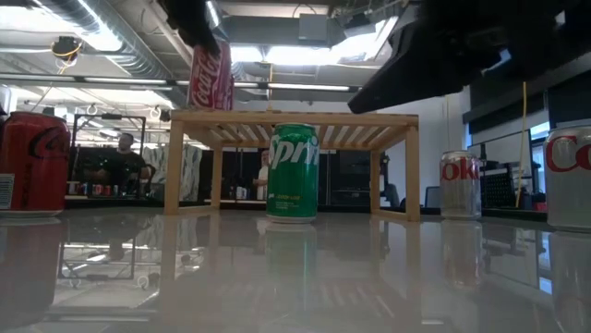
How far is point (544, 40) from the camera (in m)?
0.15
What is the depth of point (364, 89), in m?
0.24
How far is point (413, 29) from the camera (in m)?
0.21
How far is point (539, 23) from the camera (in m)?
0.15
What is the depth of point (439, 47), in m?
0.20
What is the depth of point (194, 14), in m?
0.48
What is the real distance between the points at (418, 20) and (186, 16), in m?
0.39
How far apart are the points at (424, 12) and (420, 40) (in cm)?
6.0
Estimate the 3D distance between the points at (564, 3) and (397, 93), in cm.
12.5
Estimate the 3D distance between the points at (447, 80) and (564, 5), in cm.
9.6
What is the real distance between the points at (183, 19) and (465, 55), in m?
0.42
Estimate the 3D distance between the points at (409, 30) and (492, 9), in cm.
8.0
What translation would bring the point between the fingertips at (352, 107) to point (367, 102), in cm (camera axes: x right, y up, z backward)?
1.0, 0.3, 0.9
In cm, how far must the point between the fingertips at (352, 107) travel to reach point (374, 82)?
2.7
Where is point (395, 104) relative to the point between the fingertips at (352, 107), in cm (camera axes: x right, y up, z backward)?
3.2, 0.0, 1.4
